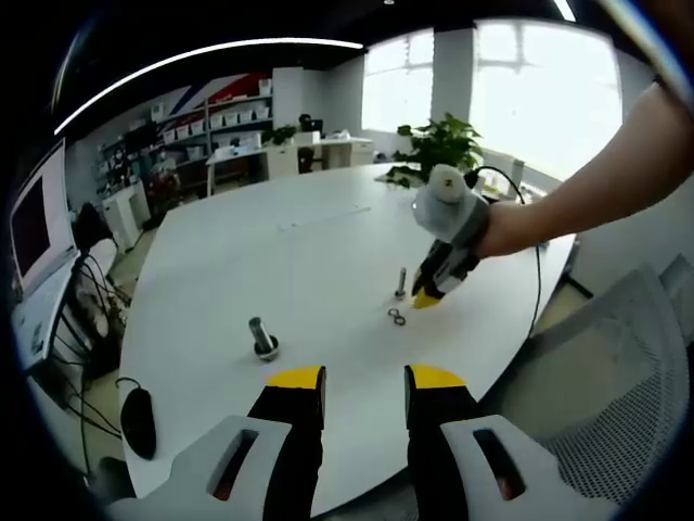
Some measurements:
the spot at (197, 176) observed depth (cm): 368.5
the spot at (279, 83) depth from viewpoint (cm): 354.7
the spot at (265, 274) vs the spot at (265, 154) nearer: spot at (265, 274)
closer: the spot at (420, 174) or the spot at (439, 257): spot at (439, 257)
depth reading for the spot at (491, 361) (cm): 27.9
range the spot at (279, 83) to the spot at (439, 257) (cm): 543.0
